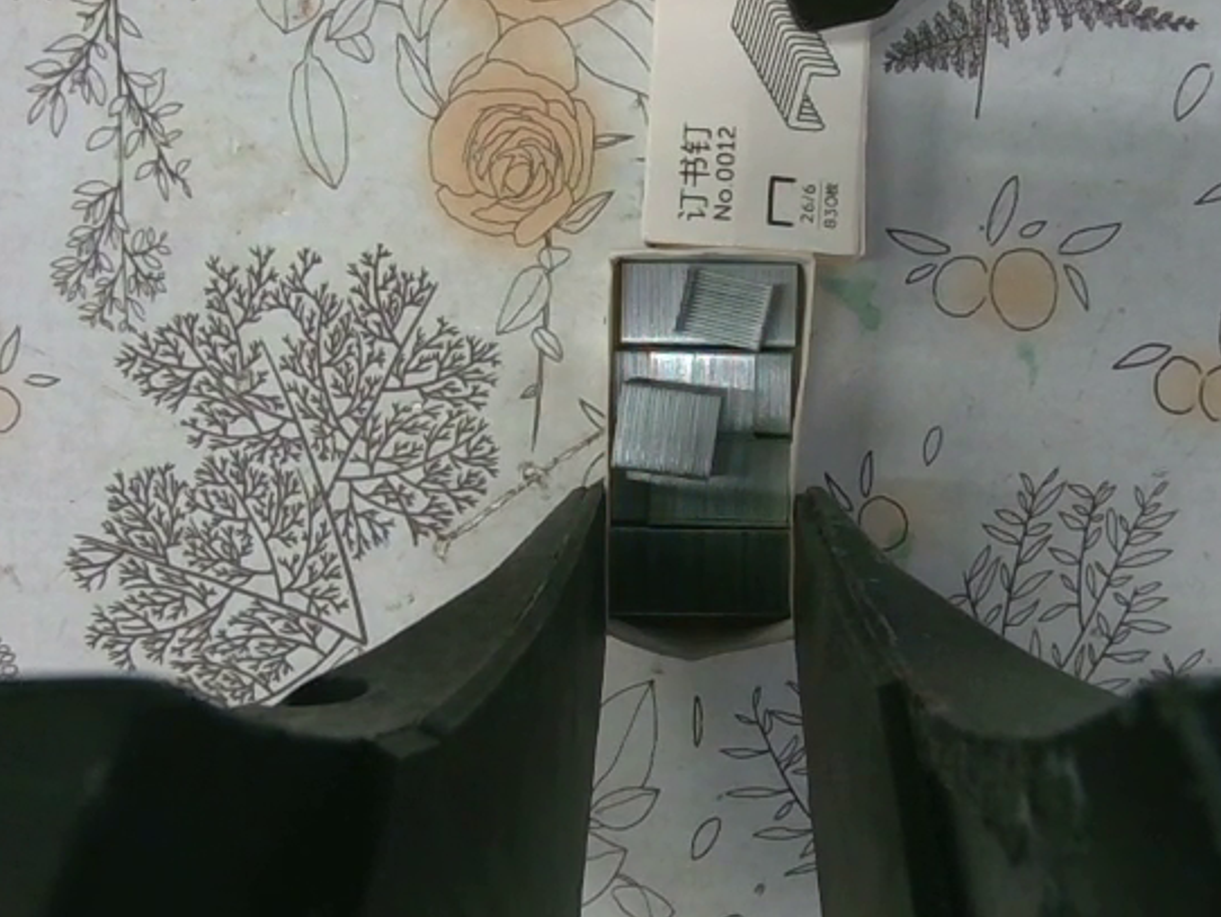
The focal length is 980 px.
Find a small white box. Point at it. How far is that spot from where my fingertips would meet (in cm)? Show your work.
Where the fingertips would meet: pixel (700, 509), depth: about 14.9 cm
Small white box: pixel (758, 84), depth: about 13.5 cm
Ahead = object depth - fingertip depth = 13.5 - 14.9 = -1.4 cm
Right of the fingertips: about 0.8 cm
Down from the fingertips: about -6.1 cm
Straight-line distance = sqrt(ahead^2 + right^2 + down^2) = sqrt((-1.4)^2 + 0.8^2 + (-6.1)^2) = 6.3 cm
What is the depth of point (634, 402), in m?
0.14
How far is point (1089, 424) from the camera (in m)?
0.15
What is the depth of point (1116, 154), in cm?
15.3
